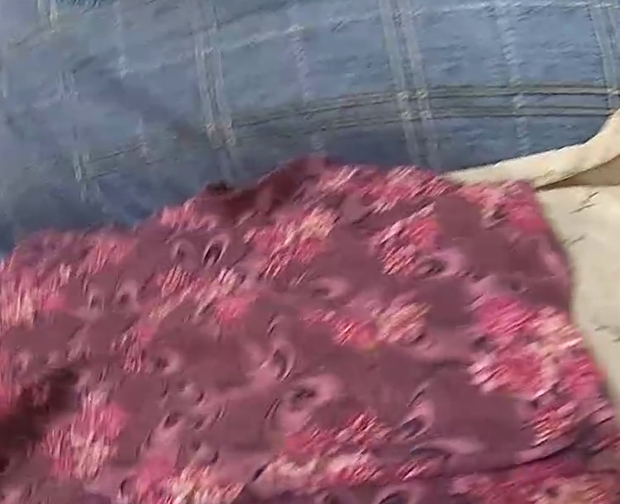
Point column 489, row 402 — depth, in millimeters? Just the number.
187
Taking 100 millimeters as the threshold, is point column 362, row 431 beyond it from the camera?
Yes.
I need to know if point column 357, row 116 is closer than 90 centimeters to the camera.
Yes.
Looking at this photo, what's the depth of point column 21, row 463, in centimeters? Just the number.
23.3
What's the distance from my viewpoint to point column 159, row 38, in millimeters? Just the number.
403
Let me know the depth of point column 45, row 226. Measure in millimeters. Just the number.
487
